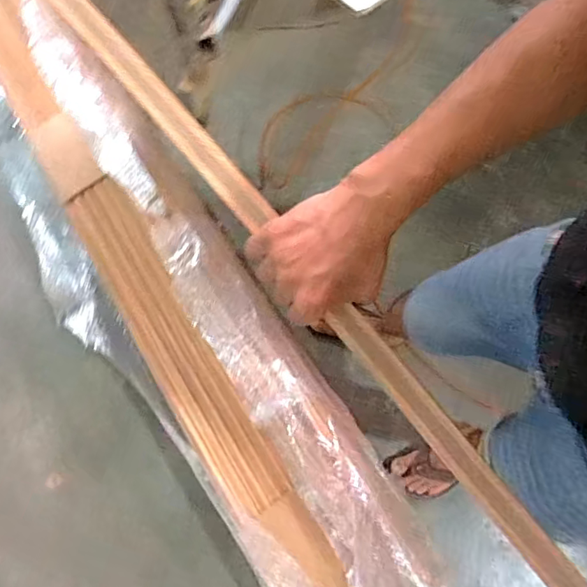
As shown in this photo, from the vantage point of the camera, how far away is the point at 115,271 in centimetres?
117.7

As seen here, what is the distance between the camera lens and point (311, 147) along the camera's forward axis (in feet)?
5.229

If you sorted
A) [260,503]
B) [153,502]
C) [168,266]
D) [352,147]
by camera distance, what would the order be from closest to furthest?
1. [260,503]
2. [168,266]
3. [153,502]
4. [352,147]

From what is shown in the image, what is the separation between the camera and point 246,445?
1057mm

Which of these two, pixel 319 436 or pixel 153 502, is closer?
pixel 319 436

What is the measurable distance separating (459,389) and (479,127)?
43.58 inches

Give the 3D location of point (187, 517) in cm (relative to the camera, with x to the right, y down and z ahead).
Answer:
(-26.5, 53.0, 127.3)

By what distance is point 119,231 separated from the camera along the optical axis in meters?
1.173

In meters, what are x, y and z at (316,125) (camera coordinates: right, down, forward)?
(0.075, -0.560, 1.610)

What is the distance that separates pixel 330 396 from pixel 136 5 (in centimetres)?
158.7

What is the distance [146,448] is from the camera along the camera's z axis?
129.6 cm

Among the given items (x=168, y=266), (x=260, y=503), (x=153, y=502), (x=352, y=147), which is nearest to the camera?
(x=260, y=503)

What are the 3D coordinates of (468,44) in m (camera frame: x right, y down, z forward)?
(0.626, -0.900, 1.768)

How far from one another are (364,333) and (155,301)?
0.809 meters

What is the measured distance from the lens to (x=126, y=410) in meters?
1.311

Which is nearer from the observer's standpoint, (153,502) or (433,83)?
(153,502)

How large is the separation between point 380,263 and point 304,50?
1.554 metres

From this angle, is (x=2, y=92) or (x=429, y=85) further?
(x=429, y=85)

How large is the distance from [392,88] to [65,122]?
1.096 m

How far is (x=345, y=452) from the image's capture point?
1033mm

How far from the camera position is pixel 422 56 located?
5.698ft

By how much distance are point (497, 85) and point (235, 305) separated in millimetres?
823

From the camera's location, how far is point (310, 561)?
98.9 cm
